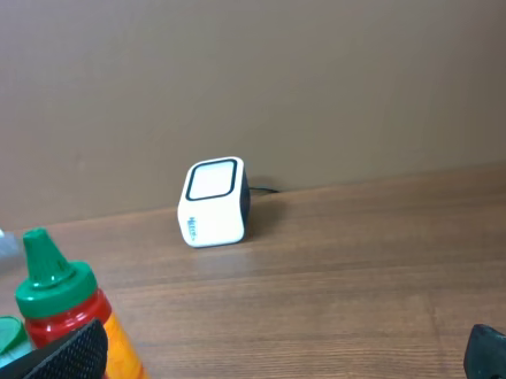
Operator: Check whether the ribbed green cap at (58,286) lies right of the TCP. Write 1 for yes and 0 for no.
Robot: 0
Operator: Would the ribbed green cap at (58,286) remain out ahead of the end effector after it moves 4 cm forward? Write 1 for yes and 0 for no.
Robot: 1
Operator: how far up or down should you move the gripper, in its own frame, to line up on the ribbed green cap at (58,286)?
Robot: 5.2 cm down
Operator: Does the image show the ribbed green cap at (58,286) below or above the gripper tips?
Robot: above
